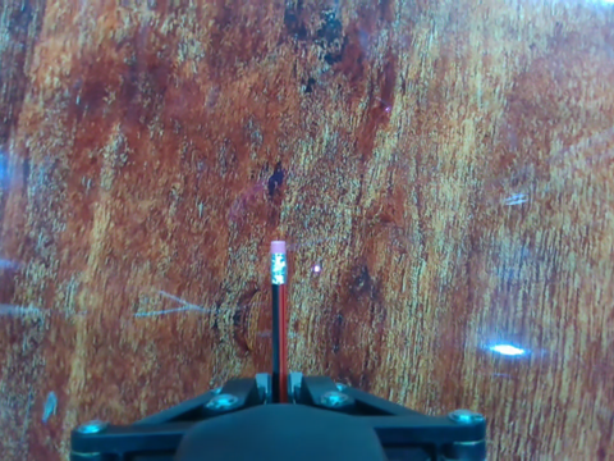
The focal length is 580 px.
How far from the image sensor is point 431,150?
0.317 metres

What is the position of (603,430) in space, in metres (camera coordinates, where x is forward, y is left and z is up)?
(0.316, -0.158, -0.107)

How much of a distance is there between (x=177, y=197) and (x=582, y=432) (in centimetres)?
25.1

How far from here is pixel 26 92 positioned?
30.8 cm

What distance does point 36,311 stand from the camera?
0.303 meters

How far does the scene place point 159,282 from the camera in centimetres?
30.7

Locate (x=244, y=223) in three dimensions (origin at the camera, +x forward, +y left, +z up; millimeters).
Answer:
(311, 34, 4)

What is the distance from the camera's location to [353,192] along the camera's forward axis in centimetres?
31.5

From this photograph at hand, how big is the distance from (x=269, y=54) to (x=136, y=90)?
0.246 ft

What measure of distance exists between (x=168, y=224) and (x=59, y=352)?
0.289 feet

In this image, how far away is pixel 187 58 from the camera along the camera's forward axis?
31.3 centimetres

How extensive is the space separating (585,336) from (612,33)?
0.166m

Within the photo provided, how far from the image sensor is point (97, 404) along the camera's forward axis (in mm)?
304

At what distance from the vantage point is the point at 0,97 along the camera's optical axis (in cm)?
30.7

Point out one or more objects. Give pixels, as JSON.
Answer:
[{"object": "pencil", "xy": [279, 314]}]
